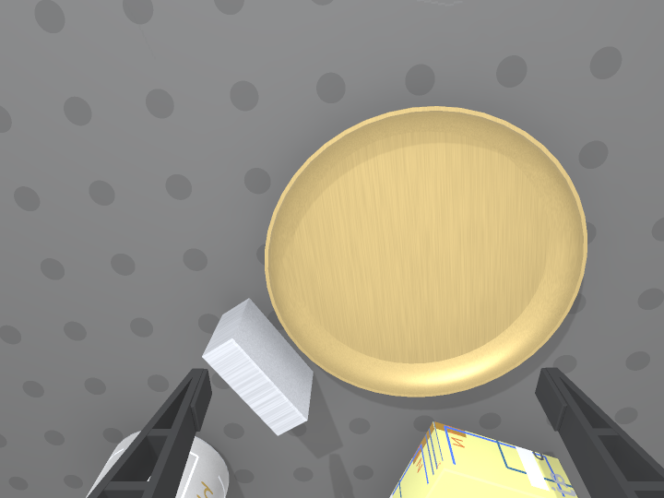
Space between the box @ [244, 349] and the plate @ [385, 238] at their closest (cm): 1
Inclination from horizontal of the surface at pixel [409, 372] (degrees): 33
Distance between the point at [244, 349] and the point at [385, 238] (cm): 7
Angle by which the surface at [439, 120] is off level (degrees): 39
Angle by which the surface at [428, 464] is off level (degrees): 90
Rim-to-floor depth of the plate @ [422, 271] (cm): 1
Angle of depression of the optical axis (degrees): 67
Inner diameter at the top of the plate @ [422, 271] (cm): 13
